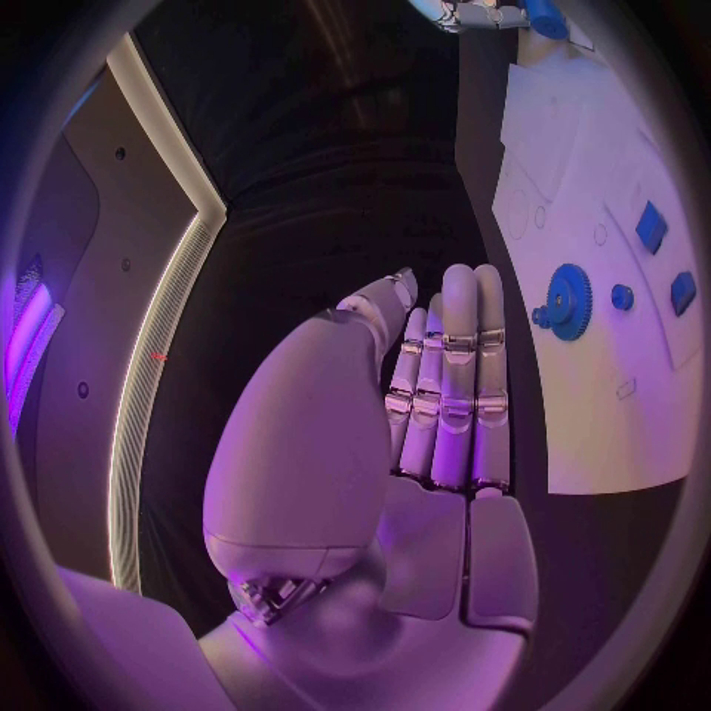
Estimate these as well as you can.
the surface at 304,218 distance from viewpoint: 0.988 metres
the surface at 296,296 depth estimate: 0.824 metres
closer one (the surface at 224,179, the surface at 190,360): the surface at 190,360
